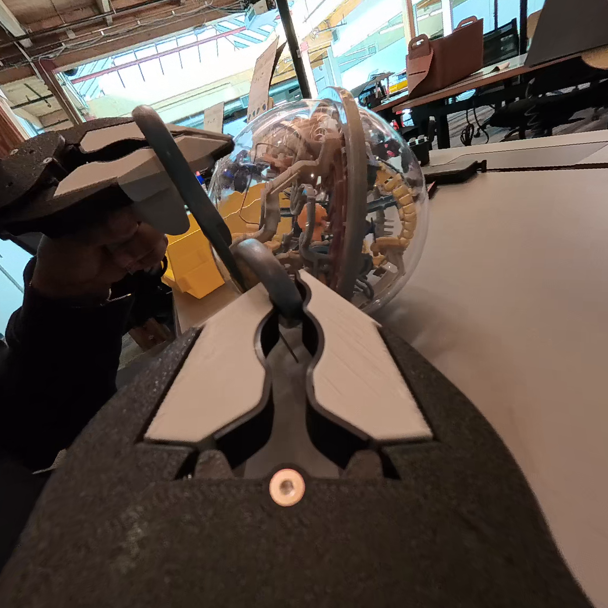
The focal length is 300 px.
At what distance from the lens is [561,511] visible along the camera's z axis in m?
0.141

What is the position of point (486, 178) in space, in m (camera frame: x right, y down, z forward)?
(0.308, -0.212, 0.508)

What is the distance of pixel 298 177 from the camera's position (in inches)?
7.23

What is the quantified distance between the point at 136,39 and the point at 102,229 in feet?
22.575

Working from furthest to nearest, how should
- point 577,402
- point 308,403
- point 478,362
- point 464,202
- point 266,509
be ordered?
point 464,202
point 478,362
point 577,402
point 308,403
point 266,509

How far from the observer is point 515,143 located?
610mm

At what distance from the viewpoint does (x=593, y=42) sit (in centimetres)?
32.8

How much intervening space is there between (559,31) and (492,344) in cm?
41.3

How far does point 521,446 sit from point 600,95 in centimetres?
246.5

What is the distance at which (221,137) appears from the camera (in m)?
0.169

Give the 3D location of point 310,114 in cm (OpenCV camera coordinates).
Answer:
(0.4, -12.5, 19.4)

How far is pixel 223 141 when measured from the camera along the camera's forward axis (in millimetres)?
168

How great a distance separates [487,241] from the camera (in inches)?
13.70

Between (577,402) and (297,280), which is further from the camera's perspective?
(577,402)

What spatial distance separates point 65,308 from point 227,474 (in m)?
0.280

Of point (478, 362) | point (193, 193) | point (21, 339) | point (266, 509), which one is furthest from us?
point (21, 339)

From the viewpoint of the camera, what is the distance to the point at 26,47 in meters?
4.236

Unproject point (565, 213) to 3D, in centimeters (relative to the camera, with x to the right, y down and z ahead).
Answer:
(29.6, -10.3, 34.4)

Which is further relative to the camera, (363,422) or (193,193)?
(193,193)

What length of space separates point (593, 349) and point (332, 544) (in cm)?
24.1

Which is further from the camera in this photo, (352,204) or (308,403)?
(352,204)

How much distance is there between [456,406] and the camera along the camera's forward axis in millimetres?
73

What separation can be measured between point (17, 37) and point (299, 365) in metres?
6.387
